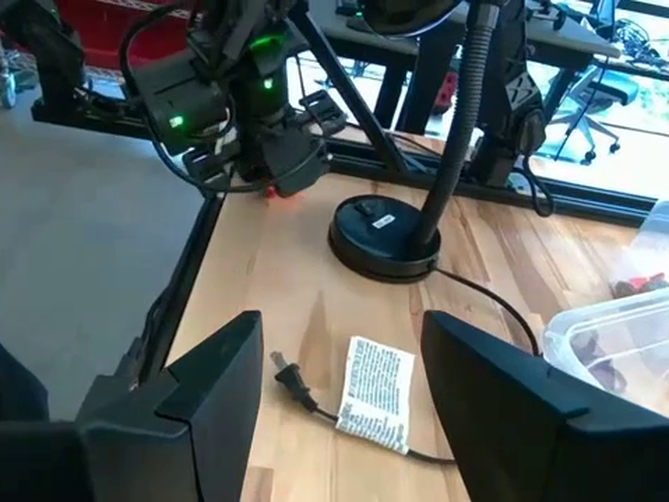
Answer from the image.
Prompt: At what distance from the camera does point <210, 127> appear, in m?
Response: 0.394 meters

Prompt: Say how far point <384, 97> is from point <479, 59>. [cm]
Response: 105.8 centimeters

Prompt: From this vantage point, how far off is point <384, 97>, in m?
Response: 1.400 meters

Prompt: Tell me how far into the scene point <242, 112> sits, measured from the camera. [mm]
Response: 407 millimeters

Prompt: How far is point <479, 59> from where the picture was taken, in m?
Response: 0.389 meters

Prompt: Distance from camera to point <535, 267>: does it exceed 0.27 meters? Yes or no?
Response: yes

